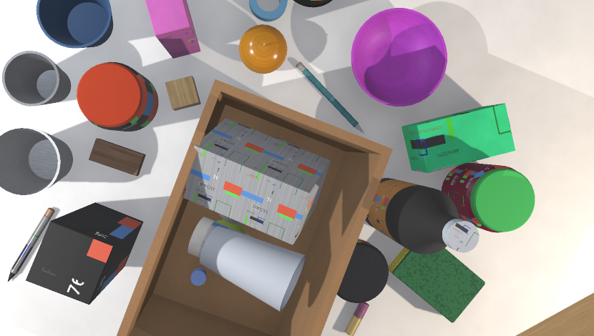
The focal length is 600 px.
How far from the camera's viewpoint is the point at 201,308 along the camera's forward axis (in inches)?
33.31

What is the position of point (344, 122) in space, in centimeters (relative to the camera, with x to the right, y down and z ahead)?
(6.7, -6.4, 85.7)

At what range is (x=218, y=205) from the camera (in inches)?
25.34

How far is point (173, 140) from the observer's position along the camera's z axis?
0.836 metres

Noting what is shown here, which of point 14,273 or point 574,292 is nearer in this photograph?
point 14,273

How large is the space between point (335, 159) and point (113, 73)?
0.323m

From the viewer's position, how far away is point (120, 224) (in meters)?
0.754

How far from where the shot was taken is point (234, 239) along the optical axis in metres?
0.680

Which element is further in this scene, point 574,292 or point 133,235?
point 574,292

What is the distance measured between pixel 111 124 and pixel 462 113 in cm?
44.9

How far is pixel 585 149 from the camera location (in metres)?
0.893

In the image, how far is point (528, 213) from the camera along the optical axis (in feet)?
2.501

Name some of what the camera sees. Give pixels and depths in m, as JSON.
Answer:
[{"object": "sponge", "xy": [438, 280], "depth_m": 0.845}, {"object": "box", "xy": [84, 252], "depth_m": 0.635}, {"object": "can", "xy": [364, 274], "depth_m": 0.833}]

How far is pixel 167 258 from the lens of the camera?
839mm

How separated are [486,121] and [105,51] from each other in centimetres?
52.0

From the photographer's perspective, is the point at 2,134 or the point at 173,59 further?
the point at 173,59

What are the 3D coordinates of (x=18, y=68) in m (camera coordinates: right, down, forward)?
(-0.347, -0.124, 0.751)

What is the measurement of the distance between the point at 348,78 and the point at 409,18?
0.115m
